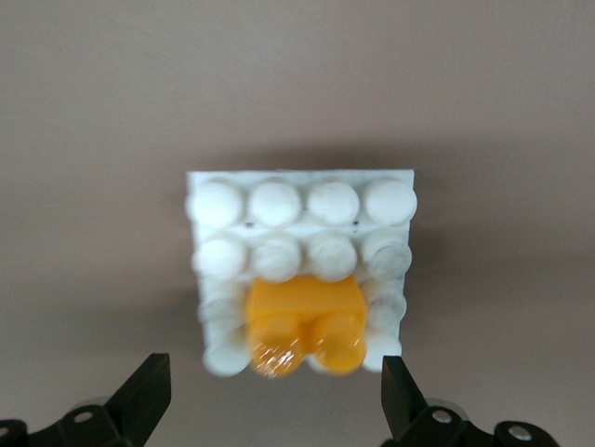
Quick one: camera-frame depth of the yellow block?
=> The camera sees the yellow block at a depth of 18.9 centimeters.
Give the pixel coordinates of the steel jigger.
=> I don't see the steel jigger anywhere in the frame.
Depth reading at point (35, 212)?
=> In this image, the depth of point (35, 212) is roughly 21.2 centimeters.
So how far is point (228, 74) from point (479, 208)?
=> The real-world distance between point (228, 74) and point (479, 208) is approximately 16.7 centimeters.
